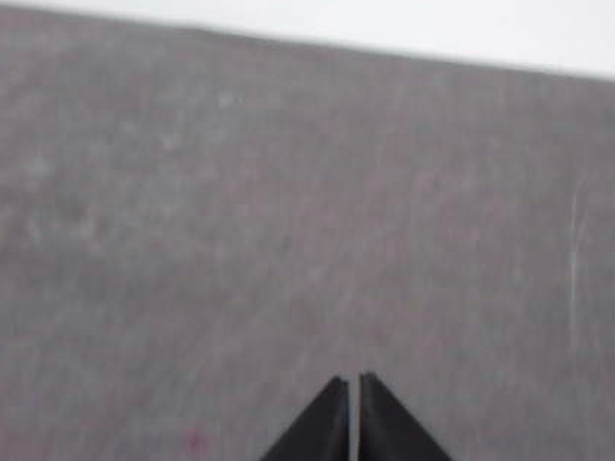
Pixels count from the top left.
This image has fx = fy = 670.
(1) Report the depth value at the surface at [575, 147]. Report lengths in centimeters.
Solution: ~51.6 centimeters
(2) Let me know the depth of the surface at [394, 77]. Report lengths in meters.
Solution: ~0.625 meters
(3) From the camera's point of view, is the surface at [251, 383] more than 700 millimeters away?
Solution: no
